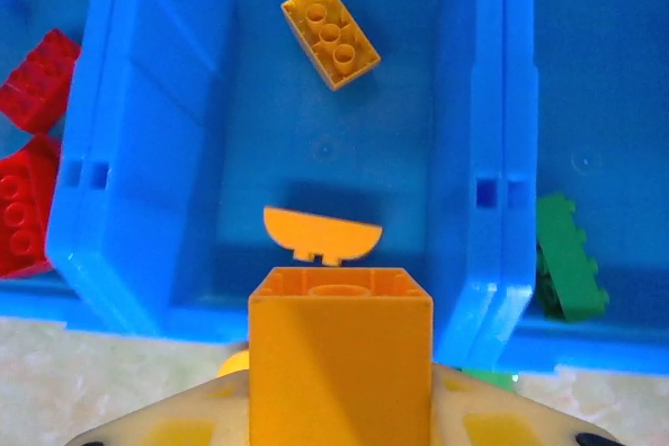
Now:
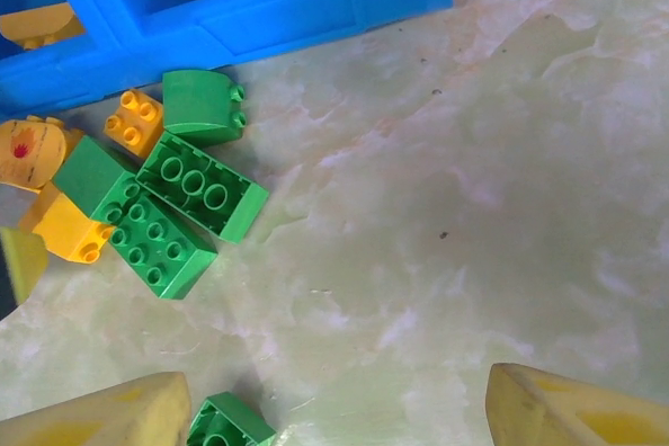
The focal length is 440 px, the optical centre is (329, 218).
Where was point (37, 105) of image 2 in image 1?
hidden
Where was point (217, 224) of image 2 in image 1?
out of view
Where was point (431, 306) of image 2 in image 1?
out of view
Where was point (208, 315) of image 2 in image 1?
out of view
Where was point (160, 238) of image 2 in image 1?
out of view
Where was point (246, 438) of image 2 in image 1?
out of view
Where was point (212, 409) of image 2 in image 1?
out of view
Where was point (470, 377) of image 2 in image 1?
out of view
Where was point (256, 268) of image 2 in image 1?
out of view
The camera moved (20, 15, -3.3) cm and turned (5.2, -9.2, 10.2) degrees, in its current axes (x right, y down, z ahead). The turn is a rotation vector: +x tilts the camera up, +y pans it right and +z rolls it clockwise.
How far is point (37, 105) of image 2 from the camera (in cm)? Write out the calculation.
Match in image 1: hidden, so can't triangulate
Depth ≈ 25.5 cm
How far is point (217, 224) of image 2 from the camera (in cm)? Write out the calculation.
Match in image 1: out of view, so can't triangulate
Depth ≈ 21.5 cm
